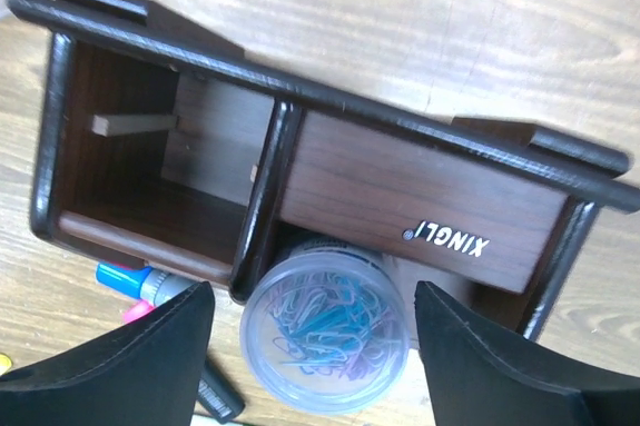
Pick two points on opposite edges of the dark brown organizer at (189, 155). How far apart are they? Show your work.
Real span ≈ 18.6 cm
Edges: (45, 104), (568, 271)
Span in pixels = √((568 - 45)² + (271 - 104)²) = 549 px
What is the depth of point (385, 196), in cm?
15.0
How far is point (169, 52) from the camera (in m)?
0.130
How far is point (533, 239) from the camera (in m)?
0.150
